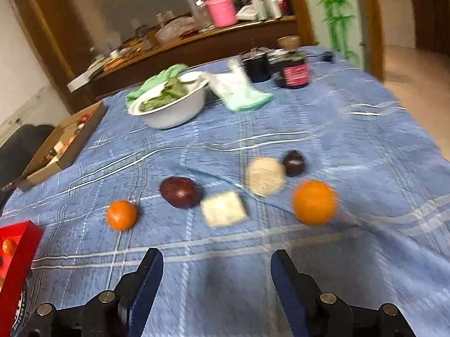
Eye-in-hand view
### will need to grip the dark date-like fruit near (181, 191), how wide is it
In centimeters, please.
Something like 3.1 centimeters.

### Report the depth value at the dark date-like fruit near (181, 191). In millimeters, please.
The depth is 217 millimeters.

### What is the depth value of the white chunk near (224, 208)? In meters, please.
That's 0.187 meters.

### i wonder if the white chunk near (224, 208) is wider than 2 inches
no

